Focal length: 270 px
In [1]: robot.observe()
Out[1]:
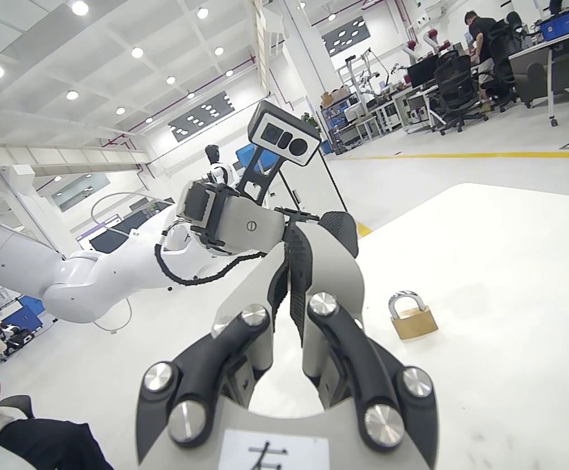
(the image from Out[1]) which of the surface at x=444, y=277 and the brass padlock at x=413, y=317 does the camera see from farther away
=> surface at x=444, y=277
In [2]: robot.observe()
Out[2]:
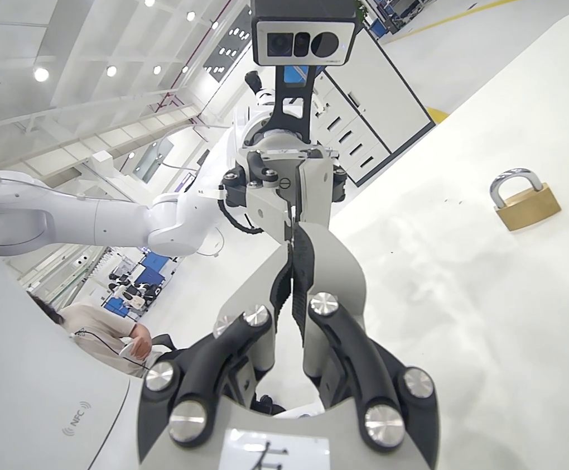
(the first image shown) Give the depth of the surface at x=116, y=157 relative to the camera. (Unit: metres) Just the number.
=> 6.16
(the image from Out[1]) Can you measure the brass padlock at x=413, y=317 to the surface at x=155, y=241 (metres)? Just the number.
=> 0.37
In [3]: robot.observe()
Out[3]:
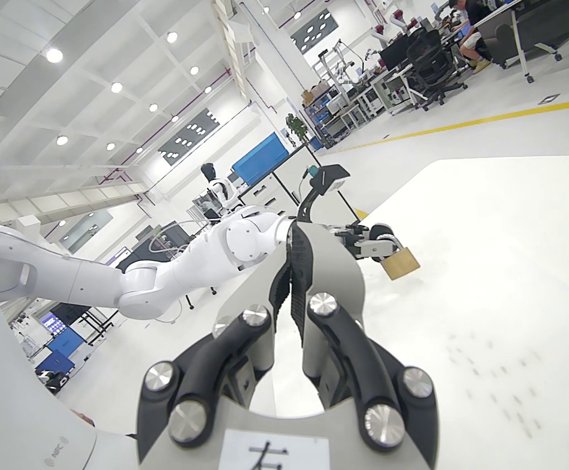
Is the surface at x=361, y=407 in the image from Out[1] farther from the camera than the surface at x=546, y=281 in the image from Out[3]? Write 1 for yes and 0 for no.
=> 0
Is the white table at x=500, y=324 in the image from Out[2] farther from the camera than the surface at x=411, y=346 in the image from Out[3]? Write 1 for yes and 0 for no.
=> 0
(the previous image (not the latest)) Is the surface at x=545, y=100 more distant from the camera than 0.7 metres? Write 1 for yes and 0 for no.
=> 0
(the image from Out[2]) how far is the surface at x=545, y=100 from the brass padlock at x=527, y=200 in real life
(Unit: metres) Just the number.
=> 0.20
